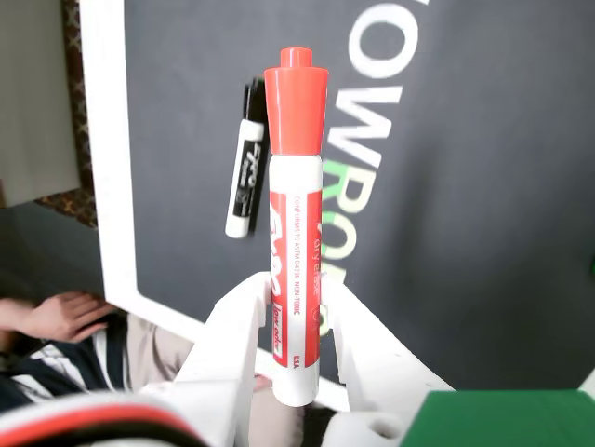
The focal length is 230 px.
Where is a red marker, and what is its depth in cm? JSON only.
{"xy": [296, 84], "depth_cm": 8.3}
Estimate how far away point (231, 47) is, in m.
0.197
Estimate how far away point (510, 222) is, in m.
0.167
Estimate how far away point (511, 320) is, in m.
0.187
